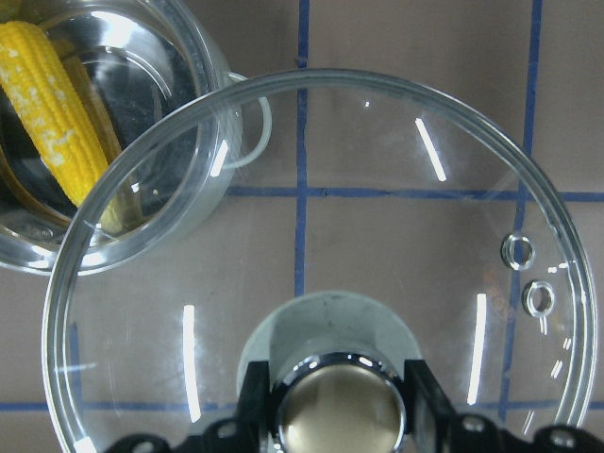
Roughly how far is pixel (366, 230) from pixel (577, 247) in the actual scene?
It's about 278 millimeters.
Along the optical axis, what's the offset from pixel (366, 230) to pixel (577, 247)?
Roughly -273 millimeters.
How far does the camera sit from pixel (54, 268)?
It's 185 millimeters away.
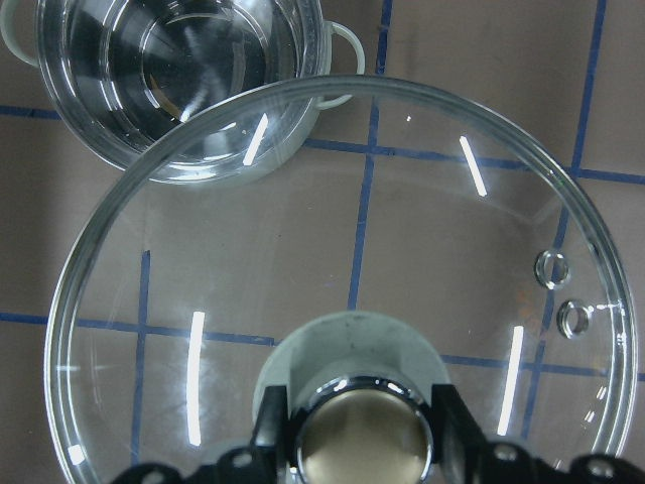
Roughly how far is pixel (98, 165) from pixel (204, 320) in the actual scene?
It's about 211 millimeters.
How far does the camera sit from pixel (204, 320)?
It's 510 millimeters away.
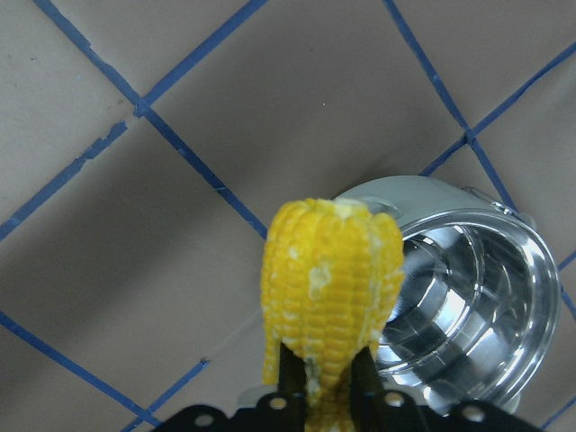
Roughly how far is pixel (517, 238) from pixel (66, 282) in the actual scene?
It's about 414 millimeters.
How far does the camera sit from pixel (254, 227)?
It's 430 millimeters away.
